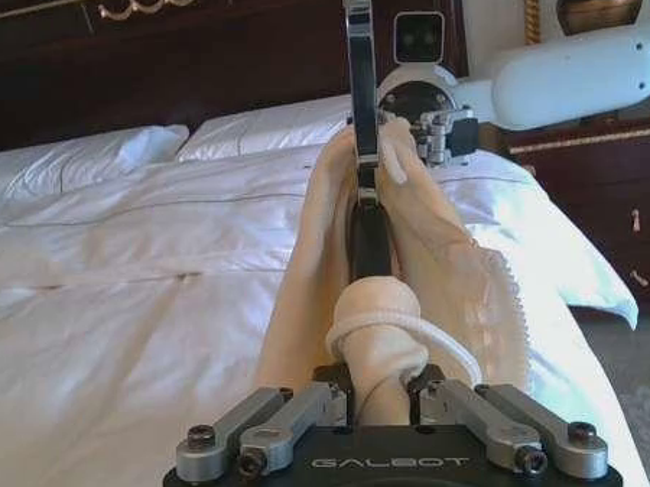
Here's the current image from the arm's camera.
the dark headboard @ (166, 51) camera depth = 6.2 ft
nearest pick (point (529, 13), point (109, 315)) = point (109, 315)
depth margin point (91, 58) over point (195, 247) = 3.1 ft
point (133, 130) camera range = 6.3 ft
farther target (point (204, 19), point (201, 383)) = point (204, 19)
